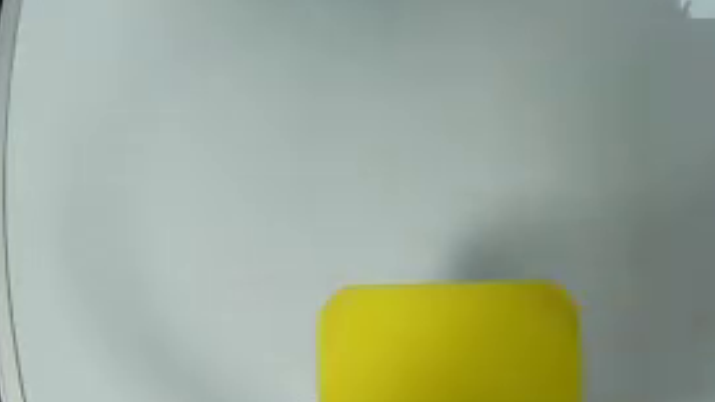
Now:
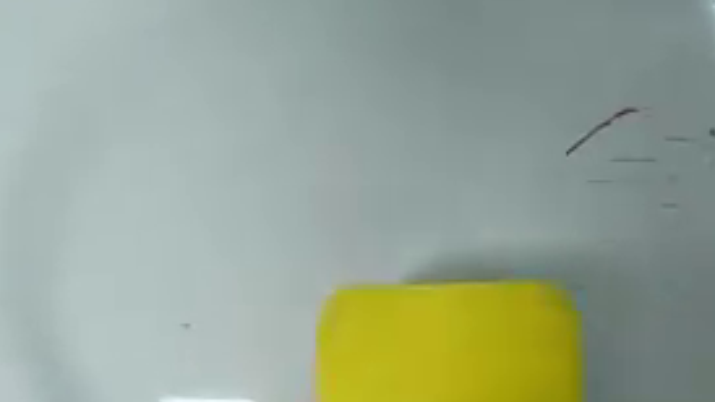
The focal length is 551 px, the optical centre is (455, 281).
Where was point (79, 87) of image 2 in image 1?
[346, 167]
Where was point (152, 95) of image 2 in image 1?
[448, 170]
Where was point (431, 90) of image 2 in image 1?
[687, 147]
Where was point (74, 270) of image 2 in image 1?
hidden
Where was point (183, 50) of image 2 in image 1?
[464, 125]
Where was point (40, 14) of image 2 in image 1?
[238, 90]
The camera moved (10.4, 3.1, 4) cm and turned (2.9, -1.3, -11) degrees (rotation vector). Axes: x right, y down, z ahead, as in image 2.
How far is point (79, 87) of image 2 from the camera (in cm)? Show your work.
In image 1: (346, 167)
Lens distortion: too large to triangulate
Depth by eye ≈ 14.9 cm
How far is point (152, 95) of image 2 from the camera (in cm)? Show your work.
In image 1: (448, 170)
Lens distortion: too large to triangulate
Depth by eye ≈ 14.8 cm
